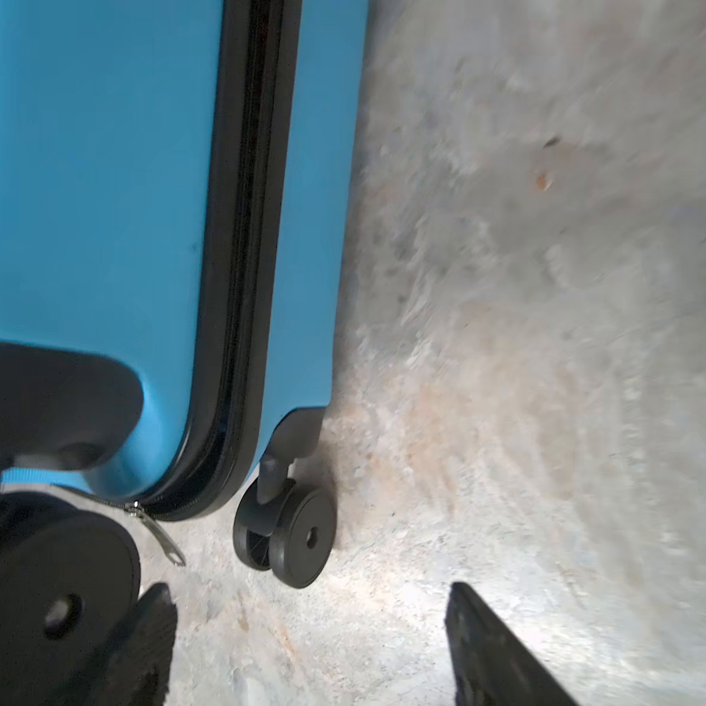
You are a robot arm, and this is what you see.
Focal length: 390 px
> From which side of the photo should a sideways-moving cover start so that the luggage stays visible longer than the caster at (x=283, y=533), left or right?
right
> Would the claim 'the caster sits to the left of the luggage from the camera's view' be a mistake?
yes
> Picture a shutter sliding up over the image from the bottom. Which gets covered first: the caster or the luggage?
the caster
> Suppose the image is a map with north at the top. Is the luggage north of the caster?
yes
